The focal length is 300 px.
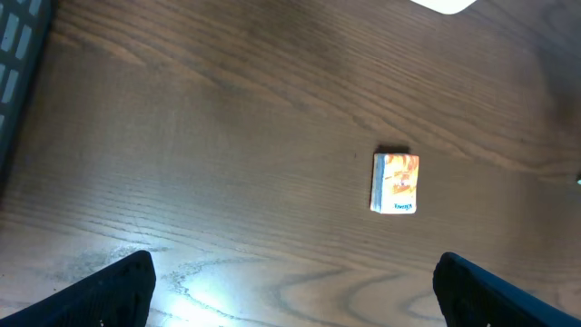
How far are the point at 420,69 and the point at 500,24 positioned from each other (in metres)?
0.17

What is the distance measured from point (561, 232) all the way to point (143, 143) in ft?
2.19

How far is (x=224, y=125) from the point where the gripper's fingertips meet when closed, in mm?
254

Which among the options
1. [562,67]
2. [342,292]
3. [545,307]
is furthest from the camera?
[562,67]

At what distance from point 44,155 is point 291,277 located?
28.8 centimetres

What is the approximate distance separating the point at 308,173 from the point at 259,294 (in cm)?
15.4

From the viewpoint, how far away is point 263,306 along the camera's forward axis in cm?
34.9

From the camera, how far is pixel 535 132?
47.6cm

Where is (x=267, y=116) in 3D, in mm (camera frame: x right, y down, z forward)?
(-30, -55, 340)

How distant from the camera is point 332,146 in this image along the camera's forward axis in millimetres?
367

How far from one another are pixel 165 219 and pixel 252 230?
9.5 cm

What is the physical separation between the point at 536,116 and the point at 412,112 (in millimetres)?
245

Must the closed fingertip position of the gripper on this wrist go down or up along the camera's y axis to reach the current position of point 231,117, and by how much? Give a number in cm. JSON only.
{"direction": "up", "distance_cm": 8.5}

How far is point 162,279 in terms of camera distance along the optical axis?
313mm

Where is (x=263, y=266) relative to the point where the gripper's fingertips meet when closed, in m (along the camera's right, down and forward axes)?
(-0.034, 0.087, 0.252)

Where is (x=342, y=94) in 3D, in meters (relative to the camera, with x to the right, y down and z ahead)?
(0.062, -0.086, 0.368)

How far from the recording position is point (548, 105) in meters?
0.48

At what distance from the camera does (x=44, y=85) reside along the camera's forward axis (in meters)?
0.27

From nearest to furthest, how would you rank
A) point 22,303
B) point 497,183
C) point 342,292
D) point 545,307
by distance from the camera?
point 545,307 < point 22,303 < point 342,292 < point 497,183

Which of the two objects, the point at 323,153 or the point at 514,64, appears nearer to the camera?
the point at 323,153

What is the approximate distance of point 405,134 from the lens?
39.9 centimetres

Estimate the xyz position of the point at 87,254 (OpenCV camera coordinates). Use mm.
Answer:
(-205, 90, 291)

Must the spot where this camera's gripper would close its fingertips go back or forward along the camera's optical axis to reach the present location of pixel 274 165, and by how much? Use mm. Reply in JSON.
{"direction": "forward", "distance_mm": 250}

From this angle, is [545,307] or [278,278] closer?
[545,307]

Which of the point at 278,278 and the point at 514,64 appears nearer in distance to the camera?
the point at 278,278

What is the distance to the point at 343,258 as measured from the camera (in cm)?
37.9

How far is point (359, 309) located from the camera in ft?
1.28
